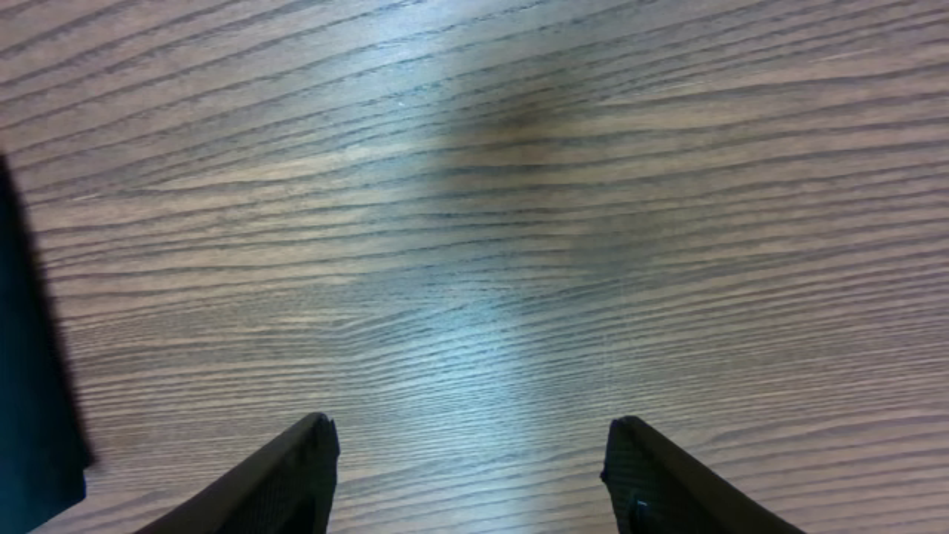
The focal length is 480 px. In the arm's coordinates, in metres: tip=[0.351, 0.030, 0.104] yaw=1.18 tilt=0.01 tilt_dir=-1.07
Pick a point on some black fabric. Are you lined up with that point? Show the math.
Black fabric: at (45, 453)
Where the gripper would land: (473, 235)
Gap right in the image ≈ -0.208 m
Gap up in the image ≈ -0.110 m
Image right, in the arm's axes = (cos(yaw), sin(yaw)) = (cos(1.18), sin(1.18)) = (0.381, 0.925)
Image up, in the arm's axes = (-sin(yaw), cos(yaw)) = (-0.925, 0.381)
Move = gap right × image right + gap up × image up = -0.208 × (0.381, 0.925) + (-0.110) × (-0.925, 0.381) = (0.023, -0.234) m
Goal = tip + move = (0.351, 0.030) + (0.023, -0.234) = (0.374, -0.204) m
Distance to move = √(0.023² + (-0.234)²) = 0.235 m
Lined up (within 0.02 m)? 0.235 ≥ 0.02, so no
